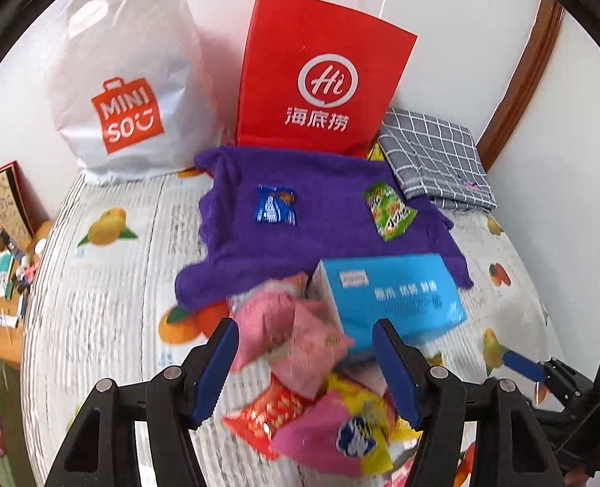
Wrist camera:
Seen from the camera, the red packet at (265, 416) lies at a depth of 0.162 m.
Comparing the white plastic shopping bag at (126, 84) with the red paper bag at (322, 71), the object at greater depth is the red paper bag.
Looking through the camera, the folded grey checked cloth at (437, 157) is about 0.459 m away.
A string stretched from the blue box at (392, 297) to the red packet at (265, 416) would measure 0.149 m.
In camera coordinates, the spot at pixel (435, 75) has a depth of 0.416 m.
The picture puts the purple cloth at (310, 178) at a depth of 0.386 m.
